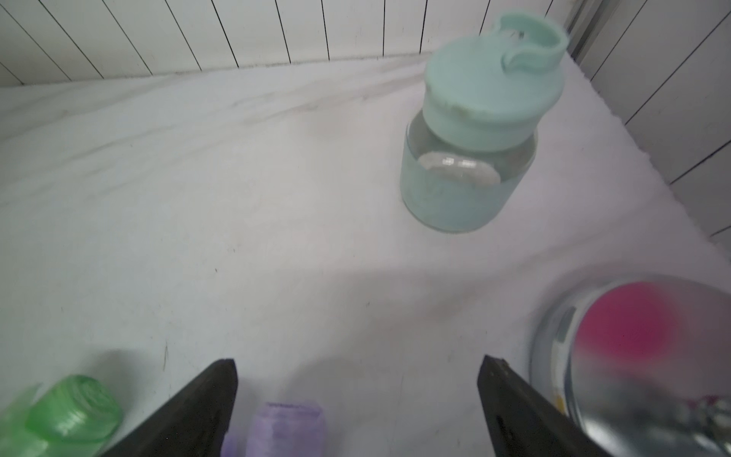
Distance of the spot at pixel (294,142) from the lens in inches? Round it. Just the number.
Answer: 10
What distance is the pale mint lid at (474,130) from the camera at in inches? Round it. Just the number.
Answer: 5
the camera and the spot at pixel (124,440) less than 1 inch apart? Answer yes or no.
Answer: No
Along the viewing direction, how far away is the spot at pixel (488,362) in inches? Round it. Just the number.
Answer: 4
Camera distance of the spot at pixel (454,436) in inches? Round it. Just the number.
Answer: 5
